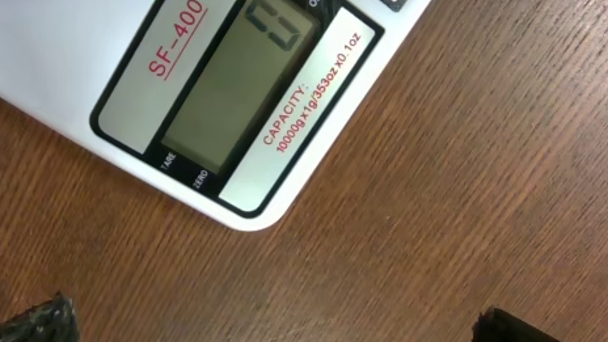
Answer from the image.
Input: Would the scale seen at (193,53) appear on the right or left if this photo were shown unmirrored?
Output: left
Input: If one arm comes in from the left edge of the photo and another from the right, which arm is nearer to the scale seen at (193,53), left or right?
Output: left
